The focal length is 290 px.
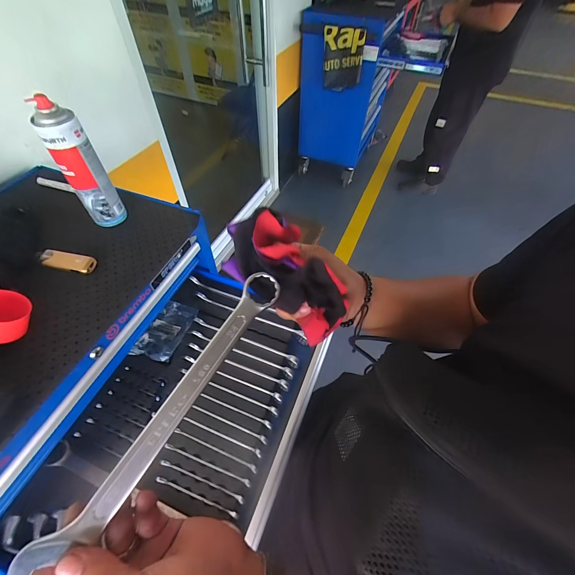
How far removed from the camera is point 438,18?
1478 mm

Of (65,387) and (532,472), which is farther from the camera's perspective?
(65,387)

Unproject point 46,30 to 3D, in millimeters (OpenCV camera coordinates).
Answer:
(-657, -695, 822)

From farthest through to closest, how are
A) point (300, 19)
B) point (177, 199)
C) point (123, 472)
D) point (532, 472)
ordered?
point (300, 19), point (177, 199), point (123, 472), point (532, 472)

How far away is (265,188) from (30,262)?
1.69 meters

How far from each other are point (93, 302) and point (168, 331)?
0.570 ft

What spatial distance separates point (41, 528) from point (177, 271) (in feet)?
1.50

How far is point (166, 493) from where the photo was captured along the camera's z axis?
444 millimetres

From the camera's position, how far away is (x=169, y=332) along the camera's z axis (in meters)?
0.63

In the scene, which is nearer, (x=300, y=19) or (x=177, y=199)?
(x=177, y=199)

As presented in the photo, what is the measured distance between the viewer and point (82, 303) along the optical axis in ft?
1.58

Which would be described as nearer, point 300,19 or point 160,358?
point 160,358

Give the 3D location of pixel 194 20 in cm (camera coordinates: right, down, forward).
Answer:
(-36.2, -103.6, 118.3)

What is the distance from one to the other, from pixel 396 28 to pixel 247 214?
4.356 ft

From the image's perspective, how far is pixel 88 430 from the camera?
506mm

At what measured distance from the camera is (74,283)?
1.662 ft

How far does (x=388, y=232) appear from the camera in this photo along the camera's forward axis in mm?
2341

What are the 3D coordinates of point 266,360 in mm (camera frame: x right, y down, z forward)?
(-44, 154, 589)

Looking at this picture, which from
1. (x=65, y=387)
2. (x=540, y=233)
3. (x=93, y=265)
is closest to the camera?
(x=540, y=233)

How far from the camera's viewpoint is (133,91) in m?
0.97

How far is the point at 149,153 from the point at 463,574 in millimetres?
1261

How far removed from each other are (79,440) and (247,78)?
196.1cm

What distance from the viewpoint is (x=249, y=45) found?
1.84 metres
